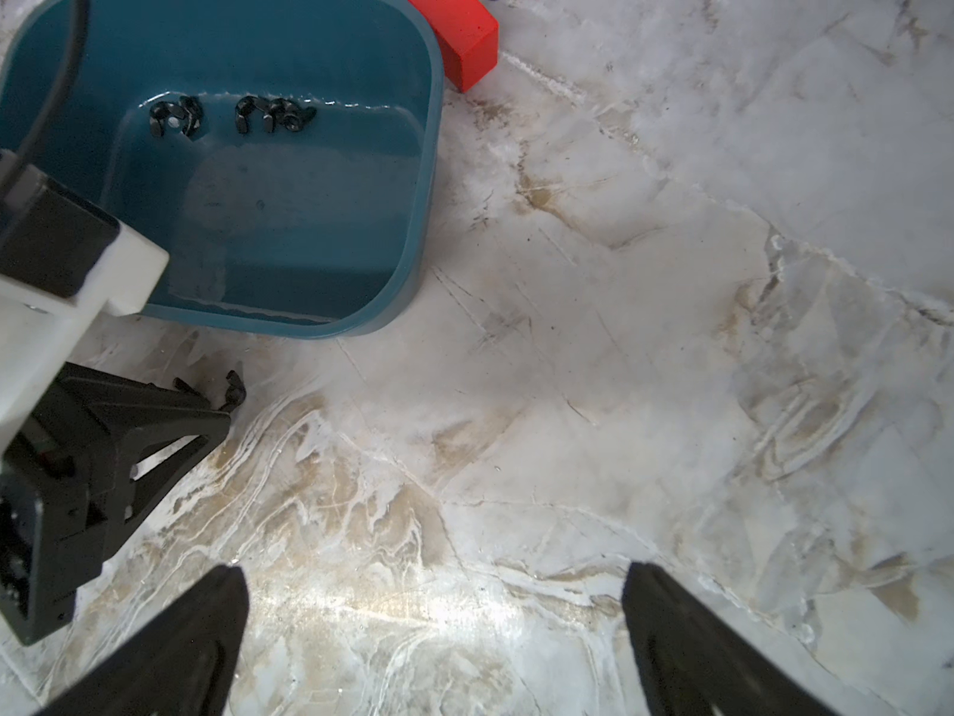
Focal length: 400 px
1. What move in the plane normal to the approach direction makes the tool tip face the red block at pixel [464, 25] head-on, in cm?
1.3 centimeters to the right, 14.2 centimeters up
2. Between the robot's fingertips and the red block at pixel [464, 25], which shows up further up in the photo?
the red block at pixel [464, 25]
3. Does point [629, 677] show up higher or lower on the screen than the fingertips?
lower
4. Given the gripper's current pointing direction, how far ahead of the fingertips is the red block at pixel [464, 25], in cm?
21.7 centimeters
